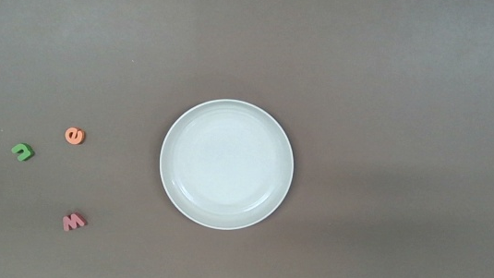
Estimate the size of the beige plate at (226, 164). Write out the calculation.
Real span ≈ 20.0 cm
Edge pixels: (160, 164), (294, 164)
Apparent span = 294 - 160 = 134 px
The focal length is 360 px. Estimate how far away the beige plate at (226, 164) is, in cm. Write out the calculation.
Distance from the camera = focal length * real span / apparent span = 360 * 20.0 / 134 = 53.7 cm
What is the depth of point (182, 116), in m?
0.514
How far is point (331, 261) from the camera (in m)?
0.590
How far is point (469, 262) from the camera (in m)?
0.586
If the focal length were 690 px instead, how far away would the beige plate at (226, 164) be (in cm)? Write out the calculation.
Distance from the camera = focal length * real span / apparent span = 690 * 20.0 / 134 = 103.0 cm
